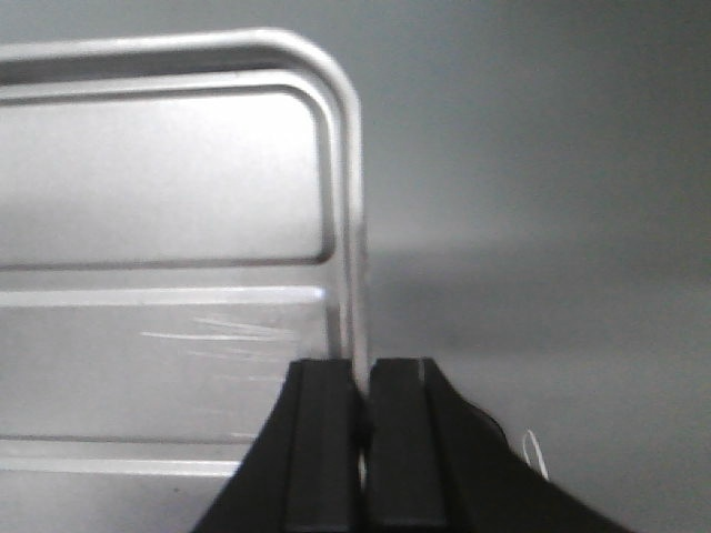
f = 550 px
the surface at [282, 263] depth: 0.122 m.
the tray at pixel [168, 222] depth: 0.127 m.
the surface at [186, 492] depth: 0.137 m.
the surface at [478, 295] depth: 1.049 m.
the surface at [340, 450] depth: 0.082 m.
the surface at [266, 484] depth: 0.072 m.
